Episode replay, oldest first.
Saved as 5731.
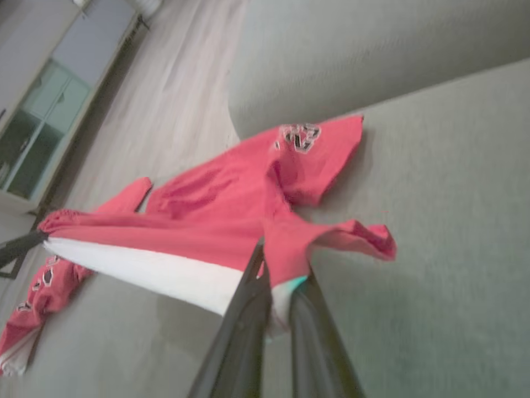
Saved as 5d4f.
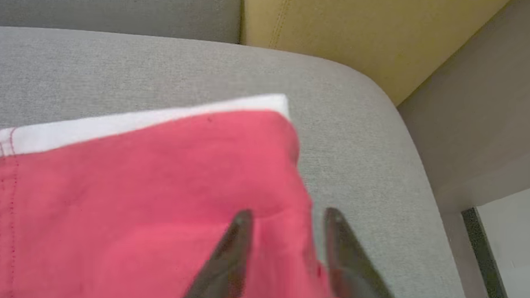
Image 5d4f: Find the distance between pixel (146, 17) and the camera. Approximately 0.382 meters.
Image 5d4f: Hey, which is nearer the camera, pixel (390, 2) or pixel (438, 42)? Pixel (390, 2).
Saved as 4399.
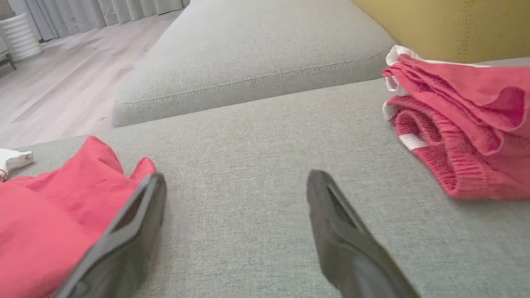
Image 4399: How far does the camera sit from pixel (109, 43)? Approximately 2.854 meters.
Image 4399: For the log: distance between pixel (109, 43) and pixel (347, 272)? Approximately 3.210 meters.
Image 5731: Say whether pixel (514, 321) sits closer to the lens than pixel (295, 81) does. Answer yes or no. Yes.
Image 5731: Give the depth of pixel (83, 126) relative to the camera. Approximately 2.494 meters.
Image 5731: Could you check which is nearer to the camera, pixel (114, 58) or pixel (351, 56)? Pixel (351, 56).
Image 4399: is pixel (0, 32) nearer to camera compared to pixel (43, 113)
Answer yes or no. No.
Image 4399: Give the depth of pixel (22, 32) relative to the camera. Approximately 2.907 meters.
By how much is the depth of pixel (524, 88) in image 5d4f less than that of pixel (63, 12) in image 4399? 3.188 meters.
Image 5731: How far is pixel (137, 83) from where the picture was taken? Approximately 2.156 meters.
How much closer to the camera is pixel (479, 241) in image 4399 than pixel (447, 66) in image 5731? 0.165 meters.
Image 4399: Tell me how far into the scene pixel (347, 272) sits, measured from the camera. Approximately 0.082 meters.
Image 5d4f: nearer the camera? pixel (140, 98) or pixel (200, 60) Pixel (140, 98).
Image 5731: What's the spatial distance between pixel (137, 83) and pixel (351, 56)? Approximately 2.166 meters.
